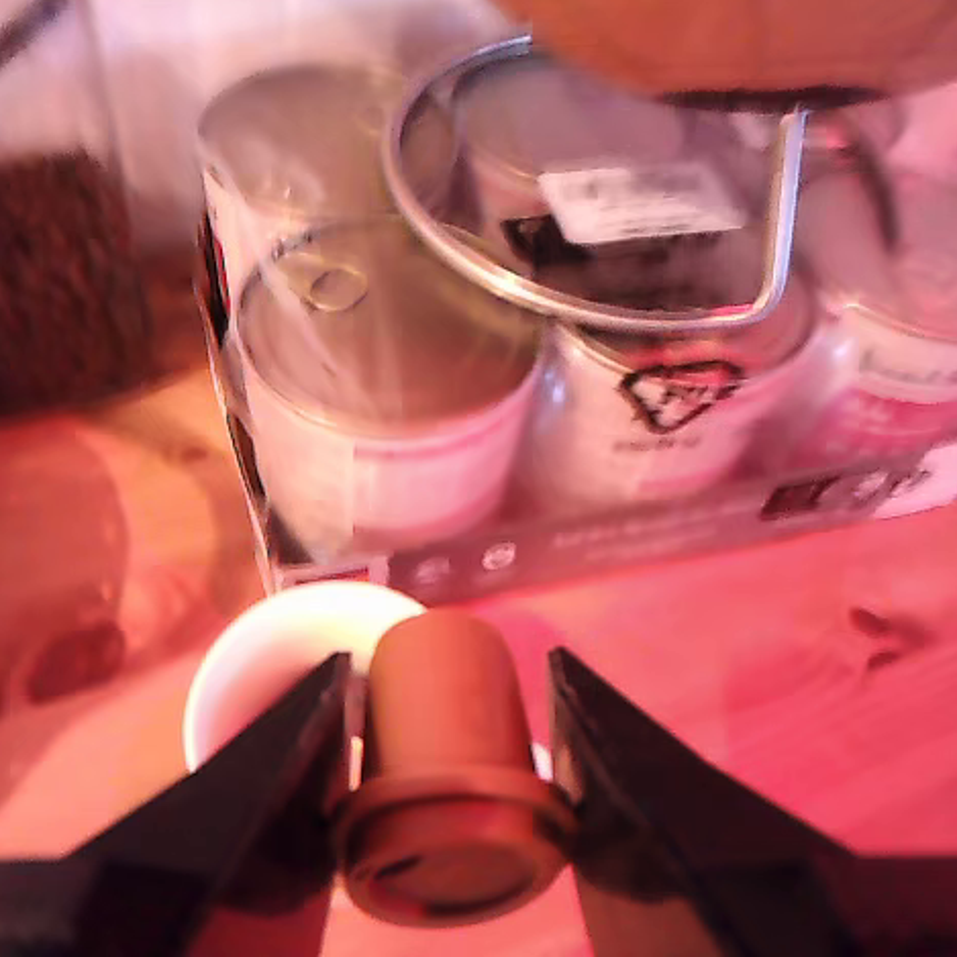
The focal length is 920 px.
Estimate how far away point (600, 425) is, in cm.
31.2
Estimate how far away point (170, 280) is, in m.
0.470
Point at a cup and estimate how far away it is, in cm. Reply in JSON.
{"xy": [258, 662], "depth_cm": 28.5}
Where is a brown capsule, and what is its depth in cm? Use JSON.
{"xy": [445, 784], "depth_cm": 9.5}
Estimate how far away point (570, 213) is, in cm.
33.4
